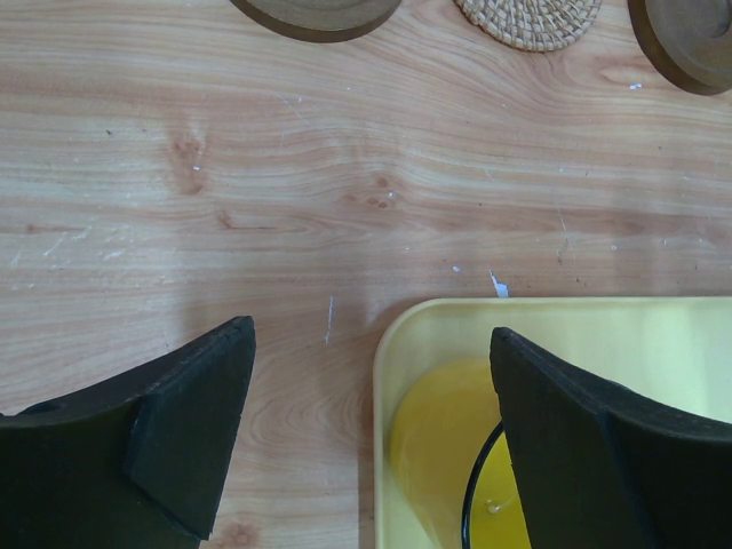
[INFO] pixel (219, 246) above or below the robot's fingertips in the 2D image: above
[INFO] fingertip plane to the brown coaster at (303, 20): 145 mm
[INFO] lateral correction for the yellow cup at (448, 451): right
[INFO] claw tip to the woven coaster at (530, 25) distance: 208 mm
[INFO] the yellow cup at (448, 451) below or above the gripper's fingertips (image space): below
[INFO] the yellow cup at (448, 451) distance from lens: 163 mm
